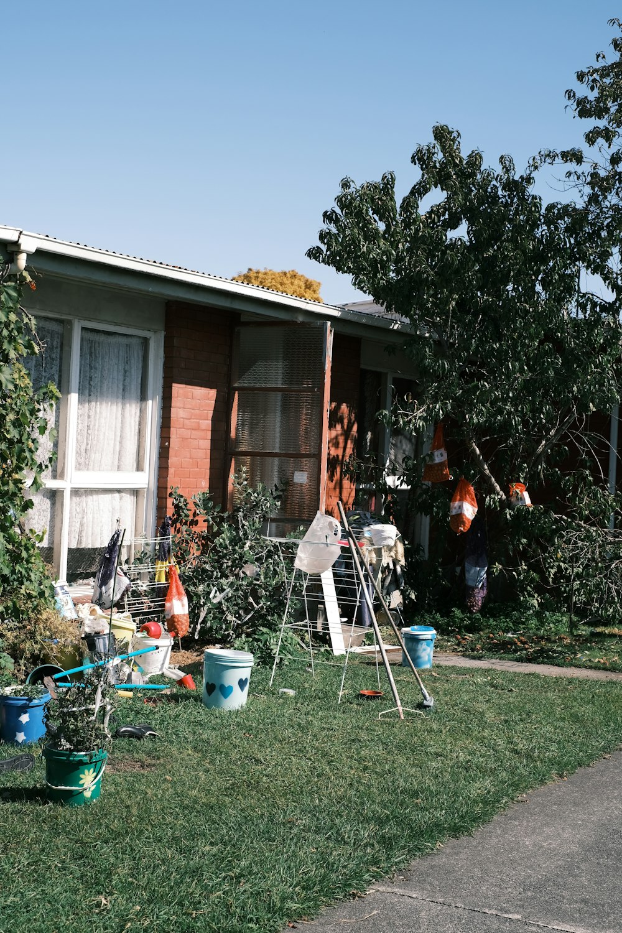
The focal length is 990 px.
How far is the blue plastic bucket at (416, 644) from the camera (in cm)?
843.0
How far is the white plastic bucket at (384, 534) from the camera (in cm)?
900.0
